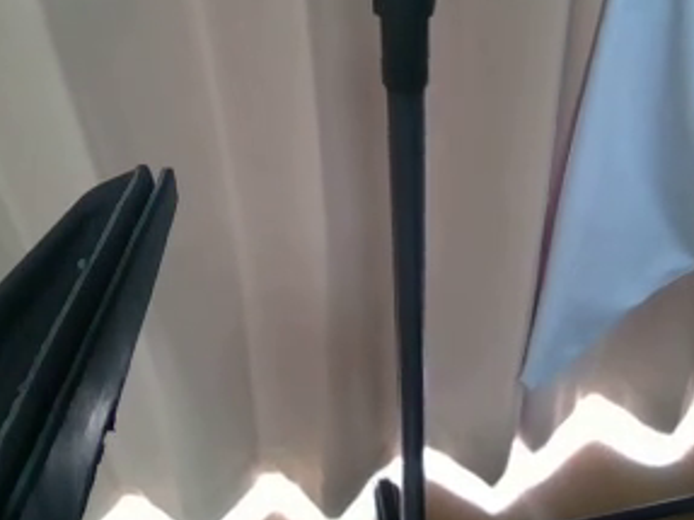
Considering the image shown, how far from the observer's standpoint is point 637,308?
3.021ft

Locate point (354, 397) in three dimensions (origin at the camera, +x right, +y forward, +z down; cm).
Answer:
(1.0, 97.9, 16.6)

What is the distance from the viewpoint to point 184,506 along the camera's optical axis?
3.504ft

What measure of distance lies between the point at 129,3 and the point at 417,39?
0.926ft

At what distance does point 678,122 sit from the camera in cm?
73.5

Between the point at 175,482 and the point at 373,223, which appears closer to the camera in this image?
the point at 373,223

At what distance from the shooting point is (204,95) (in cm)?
70.2

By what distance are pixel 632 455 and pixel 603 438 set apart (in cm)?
5.1

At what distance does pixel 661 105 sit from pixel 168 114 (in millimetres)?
449

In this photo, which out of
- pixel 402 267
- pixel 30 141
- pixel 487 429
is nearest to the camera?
pixel 402 267

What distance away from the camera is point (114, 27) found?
61.0 centimetres

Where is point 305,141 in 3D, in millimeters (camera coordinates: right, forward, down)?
(-35, 695, -105)

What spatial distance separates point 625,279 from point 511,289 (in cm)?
12.7

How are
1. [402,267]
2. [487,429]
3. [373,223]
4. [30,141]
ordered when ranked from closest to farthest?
[402,267]
[30,141]
[373,223]
[487,429]

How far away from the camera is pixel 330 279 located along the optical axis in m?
0.819

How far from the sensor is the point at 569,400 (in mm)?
1020

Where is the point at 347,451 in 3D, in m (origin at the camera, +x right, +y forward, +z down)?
(0.002, 1.042, 0.245)

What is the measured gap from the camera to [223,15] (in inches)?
25.46

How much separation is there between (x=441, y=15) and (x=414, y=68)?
0.247 meters

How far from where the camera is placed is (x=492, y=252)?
0.824m

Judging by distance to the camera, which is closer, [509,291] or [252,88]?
[252,88]

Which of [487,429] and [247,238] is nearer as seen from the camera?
[247,238]

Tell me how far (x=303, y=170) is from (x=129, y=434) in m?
0.454
